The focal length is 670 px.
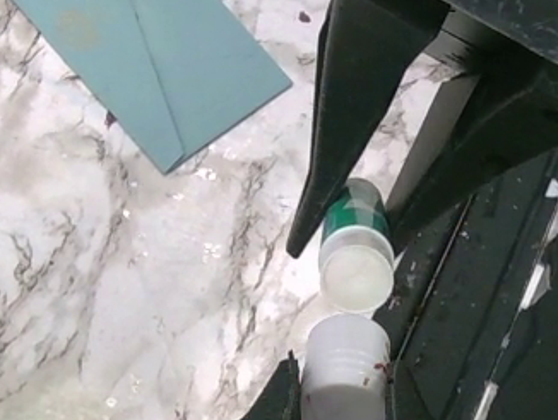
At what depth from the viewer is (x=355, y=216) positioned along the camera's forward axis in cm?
17.9

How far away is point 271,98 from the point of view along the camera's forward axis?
0.476m

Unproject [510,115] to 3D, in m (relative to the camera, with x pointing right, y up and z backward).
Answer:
(0.052, 0.021, -0.148)

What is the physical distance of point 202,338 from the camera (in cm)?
42.0

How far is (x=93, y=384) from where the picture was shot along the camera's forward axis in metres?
0.404

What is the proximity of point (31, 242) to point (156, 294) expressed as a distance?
79mm

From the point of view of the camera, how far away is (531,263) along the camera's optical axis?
0.462 metres

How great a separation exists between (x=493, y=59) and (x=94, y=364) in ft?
1.037

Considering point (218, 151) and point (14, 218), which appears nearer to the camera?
point (14, 218)

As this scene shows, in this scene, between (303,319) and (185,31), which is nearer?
(303,319)

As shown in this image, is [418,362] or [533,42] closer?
[533,42]

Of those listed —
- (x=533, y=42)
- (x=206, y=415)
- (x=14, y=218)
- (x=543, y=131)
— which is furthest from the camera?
(x=14, y=218)

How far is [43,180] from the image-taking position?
0.441 metres

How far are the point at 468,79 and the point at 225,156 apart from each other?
28.6 centimetres

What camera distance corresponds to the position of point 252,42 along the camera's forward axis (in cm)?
48.8

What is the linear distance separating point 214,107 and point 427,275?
0.595ft

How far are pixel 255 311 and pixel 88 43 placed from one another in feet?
0.675

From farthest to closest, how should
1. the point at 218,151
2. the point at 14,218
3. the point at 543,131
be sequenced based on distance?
1. the point at 218,151
2. the point at 14,218
3. the point at 543,131

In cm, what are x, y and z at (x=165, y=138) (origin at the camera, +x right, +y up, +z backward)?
(-7.1, 4.5, -45.5)

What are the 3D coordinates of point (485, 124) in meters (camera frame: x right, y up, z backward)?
(0.049, 0.020, -0.156)

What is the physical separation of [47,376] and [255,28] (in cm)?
26.8

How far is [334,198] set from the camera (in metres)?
0.200

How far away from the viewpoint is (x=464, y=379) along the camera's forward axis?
42.9 cm
